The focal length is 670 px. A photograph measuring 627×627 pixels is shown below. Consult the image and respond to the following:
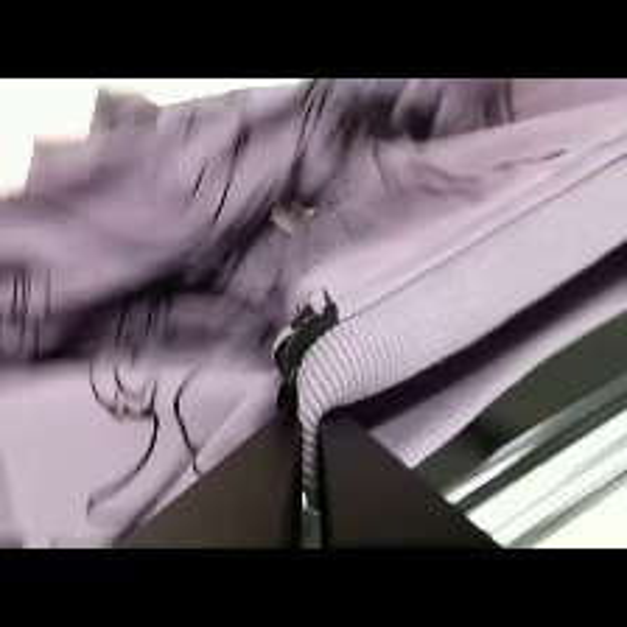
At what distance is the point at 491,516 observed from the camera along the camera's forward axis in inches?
18.91

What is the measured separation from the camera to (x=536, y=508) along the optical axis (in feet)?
1.592

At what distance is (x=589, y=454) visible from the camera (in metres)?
0.494

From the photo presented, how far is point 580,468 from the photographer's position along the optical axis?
492 millimetres

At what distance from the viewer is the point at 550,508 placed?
0.487 m

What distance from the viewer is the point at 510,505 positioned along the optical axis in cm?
48.3
